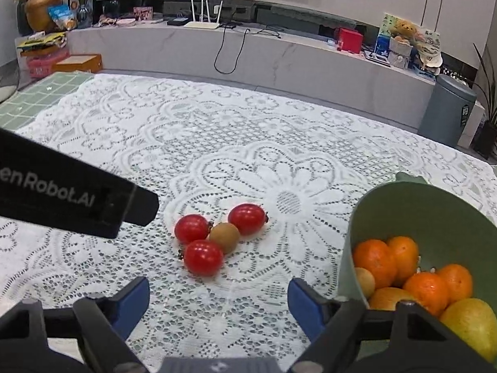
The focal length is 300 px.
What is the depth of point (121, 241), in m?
0.28
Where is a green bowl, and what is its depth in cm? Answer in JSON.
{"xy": [449, 231], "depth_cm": 23.4}
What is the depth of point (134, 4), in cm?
176.3
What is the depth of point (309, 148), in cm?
41.3
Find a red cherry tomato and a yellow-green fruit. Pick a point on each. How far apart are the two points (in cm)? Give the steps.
Red cherry tomato: at (202, 255), depth ≈ 24.0 cm
Yellow-green fruit: at (224, 235), depth ≈ 26.0 cm
Offset in the image plane ≈ 2.3 cm
Depth offset = 26.0 - 24.0 = 2.0 cm
Total distance = √(offset in the image plane² + depth offset²) = √(2.3² + 2.0²) = 3.0 cm
